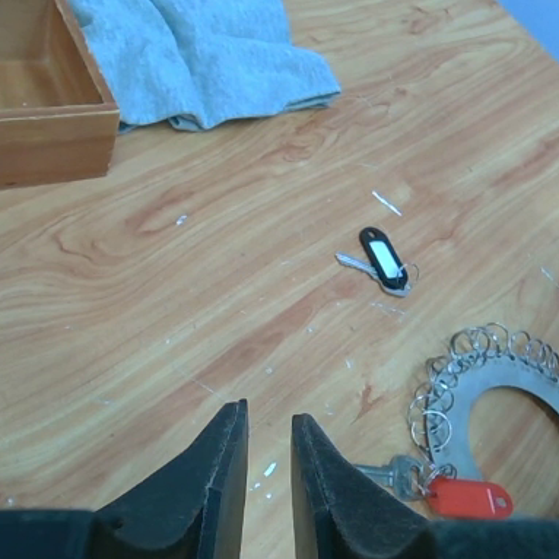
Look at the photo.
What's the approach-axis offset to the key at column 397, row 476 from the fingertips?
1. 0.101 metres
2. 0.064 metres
2.
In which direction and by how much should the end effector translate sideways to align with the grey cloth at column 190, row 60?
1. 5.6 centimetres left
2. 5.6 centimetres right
1.
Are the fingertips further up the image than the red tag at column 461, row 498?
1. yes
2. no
1.
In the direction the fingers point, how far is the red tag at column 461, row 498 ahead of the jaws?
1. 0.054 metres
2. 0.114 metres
1.
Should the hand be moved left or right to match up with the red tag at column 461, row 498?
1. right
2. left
1.
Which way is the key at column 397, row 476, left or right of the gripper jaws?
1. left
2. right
2.
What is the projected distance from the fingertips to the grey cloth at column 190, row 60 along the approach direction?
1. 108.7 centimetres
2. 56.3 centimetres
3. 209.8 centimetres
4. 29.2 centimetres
4.
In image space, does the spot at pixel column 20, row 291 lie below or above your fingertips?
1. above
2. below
1.
